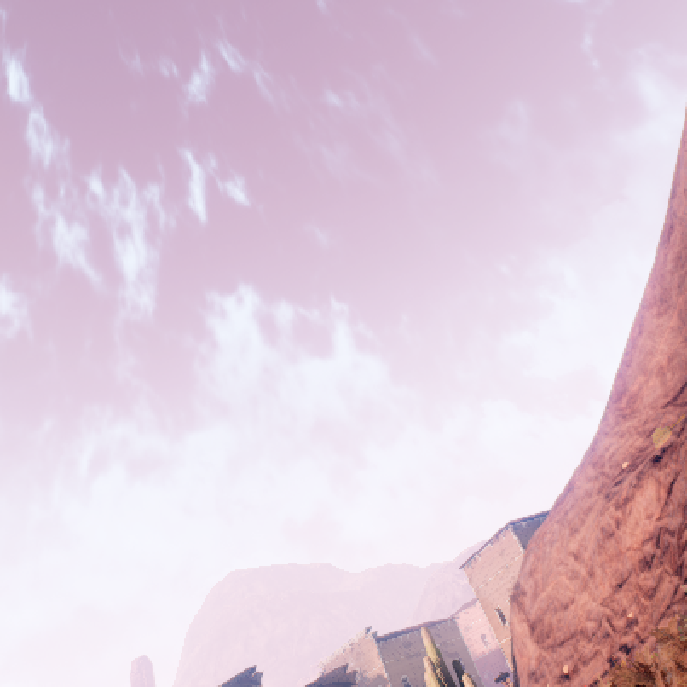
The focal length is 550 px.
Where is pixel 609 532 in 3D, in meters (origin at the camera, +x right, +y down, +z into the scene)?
(6.96, 4.94, 14.57)

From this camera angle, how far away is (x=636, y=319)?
1764cm

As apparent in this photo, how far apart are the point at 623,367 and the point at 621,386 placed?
2.06ft

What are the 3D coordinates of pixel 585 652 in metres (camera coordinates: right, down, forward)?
(6.04, 7.70, 13.95)

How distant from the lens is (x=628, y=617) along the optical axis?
1264cm

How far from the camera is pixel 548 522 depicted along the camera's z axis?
20.0 meters

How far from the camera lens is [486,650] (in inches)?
3029

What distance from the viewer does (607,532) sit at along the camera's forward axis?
1465cm

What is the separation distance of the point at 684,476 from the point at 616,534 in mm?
3400

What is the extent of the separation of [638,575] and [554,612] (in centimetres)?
453

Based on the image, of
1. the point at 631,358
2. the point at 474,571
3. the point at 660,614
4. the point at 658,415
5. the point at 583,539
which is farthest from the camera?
the point at 474,571

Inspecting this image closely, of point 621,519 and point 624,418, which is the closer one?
point 621,519

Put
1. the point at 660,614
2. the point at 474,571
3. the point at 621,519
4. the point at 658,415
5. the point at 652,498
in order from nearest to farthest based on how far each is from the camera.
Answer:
the point at 660,614 < the point at 652,498 < the point at 621,519 < the point at 658,415 < the point at 474,571

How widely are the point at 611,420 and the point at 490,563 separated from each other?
30.0 meters

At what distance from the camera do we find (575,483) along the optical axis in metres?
19.2

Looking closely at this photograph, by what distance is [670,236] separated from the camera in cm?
1619

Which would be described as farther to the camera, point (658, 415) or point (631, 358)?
point (631, 358)

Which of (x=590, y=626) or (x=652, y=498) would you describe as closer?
(x=652, y=498)

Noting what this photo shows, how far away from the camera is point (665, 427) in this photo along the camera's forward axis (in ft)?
46.7

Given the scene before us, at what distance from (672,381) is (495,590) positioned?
33.6 metres

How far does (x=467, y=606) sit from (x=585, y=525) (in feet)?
236

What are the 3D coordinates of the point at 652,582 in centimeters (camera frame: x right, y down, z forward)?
(668, 516, 1209)

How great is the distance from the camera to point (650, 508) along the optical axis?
1309 centimetres
